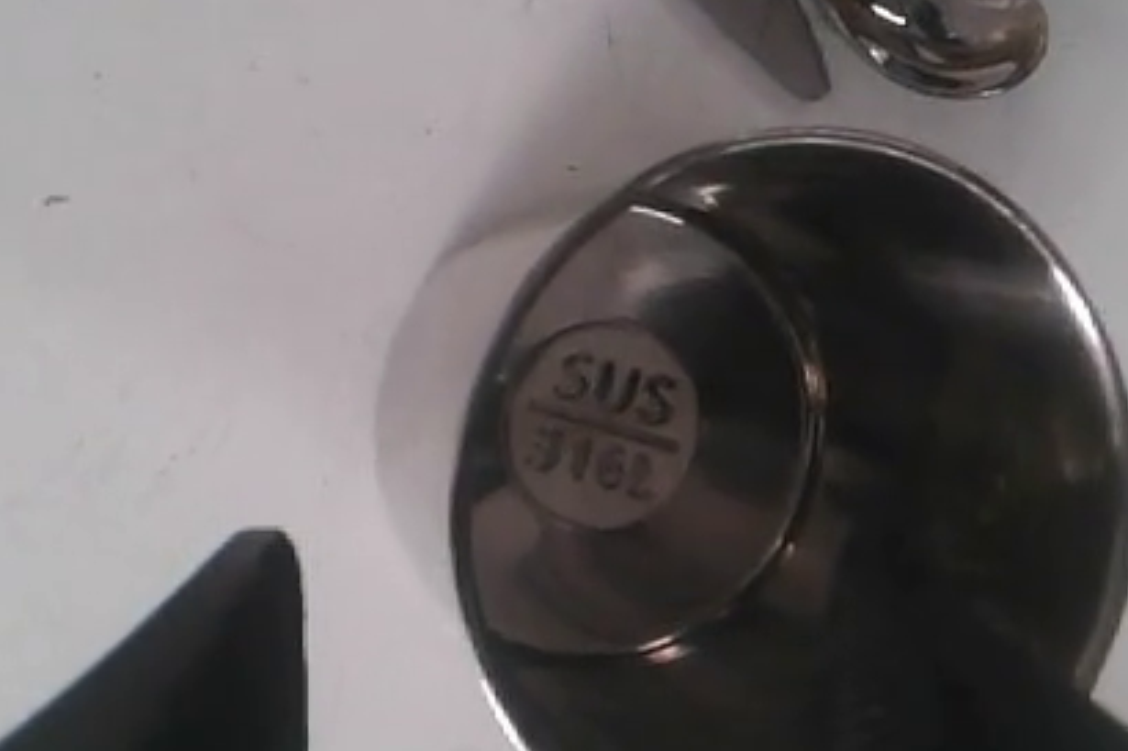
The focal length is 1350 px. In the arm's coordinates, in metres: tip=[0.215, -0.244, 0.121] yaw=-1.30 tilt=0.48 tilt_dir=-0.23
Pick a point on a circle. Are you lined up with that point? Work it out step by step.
Circle: at (601, 408)
Where the gripper would land: (418, 509)
Error right in the image ≈ 0.031 m
Error up in the image ≈ 0.015 m
Image right, in the arm's axes = (cos(yaw), sin(yaw)) = (cos(-1.30), sin(-1.30)) = (0.267, -0.964)
Image up, in the arm's axes = (-sin(yaw), cos(yaw)) = (0.964, 0.267)
Move = error right * image right + error up * image up = 0.031 * (0.267, -0.964) + 0.015 * (0.964, 0.267) = (0.023, -0.026) m
New position = tip + move = (0.215, -0.244) + (0.023, -0.026) = (0.238, -0.270) m
Length of the move = sqrt(0.023^2 + (-0.026)^2) = 0.035 m
Lined up (within 0.02 m)? 0.035 >= 0.02, so no
